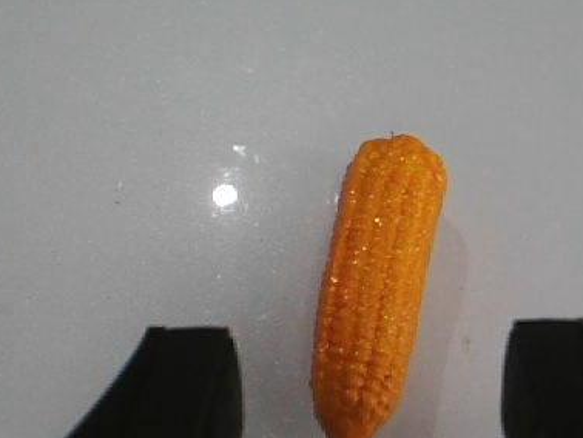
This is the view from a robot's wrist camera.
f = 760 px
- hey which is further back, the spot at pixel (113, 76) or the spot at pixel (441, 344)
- Depth comparison of the spot at pixel (113, 76) and the spot at pixel (441, 344): the farther is the spot at pixel (113, 76).
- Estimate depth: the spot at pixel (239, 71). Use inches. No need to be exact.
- The camera sees the spot at pixel (239, 71) at a depth of 16 inches.
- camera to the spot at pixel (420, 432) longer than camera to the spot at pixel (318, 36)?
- no
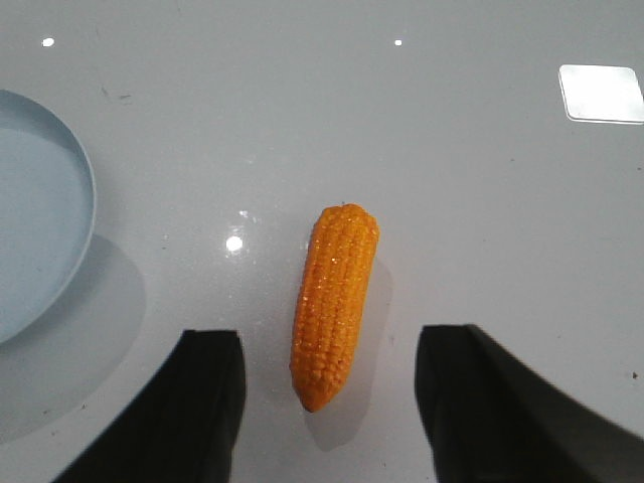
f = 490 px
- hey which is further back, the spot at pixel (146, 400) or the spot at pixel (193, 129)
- Depth comparison of the spot at pixel (146, 400) and the spot at pixel (193, 129): the farther is the spot at pixel (193, 129).
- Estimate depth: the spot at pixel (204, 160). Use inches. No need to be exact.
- The camera sees the spot at pixel (204, 160) at a depth of 16 inches.
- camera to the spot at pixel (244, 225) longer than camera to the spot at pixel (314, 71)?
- no
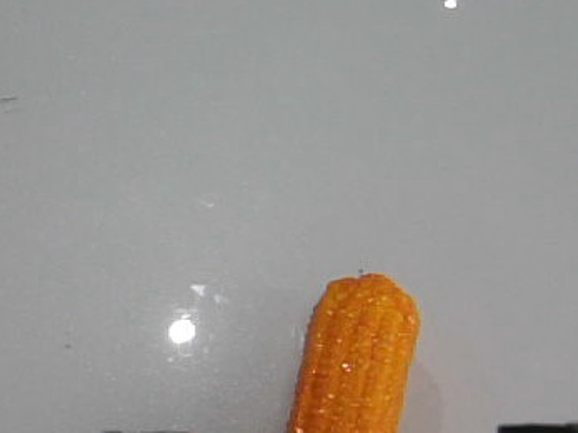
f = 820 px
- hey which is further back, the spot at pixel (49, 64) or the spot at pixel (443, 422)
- Depth comparison of the spot at pixel (49, 64) and the spot at pixel (443, 422): the farther is the spot at pixel (49, 64).
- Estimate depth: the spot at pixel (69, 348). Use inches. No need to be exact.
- The camera sees the spot at pixel (69, 348) at a depth of 15 inches.
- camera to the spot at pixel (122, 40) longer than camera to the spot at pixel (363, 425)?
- yes
